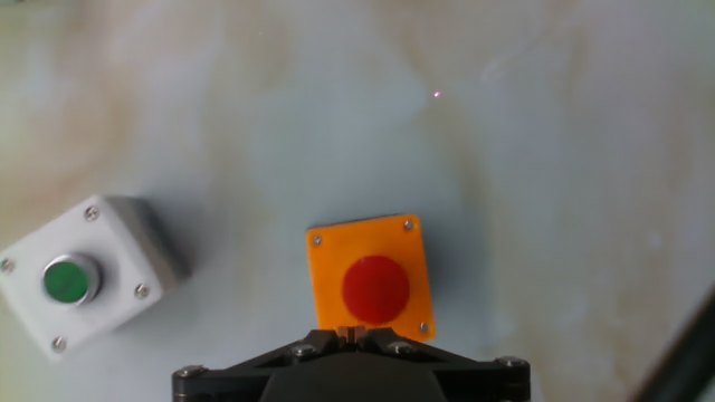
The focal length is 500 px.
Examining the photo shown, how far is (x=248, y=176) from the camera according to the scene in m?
0.36

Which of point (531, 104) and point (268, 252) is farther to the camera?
point (531, 104)

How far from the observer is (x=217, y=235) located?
1.185 feet

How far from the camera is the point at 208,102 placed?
14.32 inches

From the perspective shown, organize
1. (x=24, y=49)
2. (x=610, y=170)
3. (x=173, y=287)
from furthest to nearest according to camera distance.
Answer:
(x=610, y=170) > (x=24, y=49) > (x=173, y=287)

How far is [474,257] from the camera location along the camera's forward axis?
1.251ft

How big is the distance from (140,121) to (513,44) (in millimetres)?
283

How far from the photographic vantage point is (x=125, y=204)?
31.4cm

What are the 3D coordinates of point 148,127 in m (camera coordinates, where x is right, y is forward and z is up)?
(-0.151, 0.358, 0.048)

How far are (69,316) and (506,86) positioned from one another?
33.0cm

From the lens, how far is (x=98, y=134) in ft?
1.16

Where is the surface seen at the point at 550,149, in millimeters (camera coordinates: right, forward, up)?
(146, 391, 37)

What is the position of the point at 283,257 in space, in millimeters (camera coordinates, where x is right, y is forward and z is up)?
(-56, 366, -44)

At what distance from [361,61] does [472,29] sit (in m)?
0.09

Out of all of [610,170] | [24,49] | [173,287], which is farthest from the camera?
[610,170]

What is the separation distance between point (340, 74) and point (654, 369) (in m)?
0.33

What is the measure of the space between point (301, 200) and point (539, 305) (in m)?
0.20

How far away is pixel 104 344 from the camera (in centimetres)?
35.1

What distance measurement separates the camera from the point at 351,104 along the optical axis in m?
0.38

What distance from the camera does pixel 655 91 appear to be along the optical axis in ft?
1.32

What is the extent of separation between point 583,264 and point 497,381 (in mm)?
305

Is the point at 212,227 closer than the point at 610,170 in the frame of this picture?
Yes

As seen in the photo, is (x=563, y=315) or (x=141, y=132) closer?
(x=141, y=132)
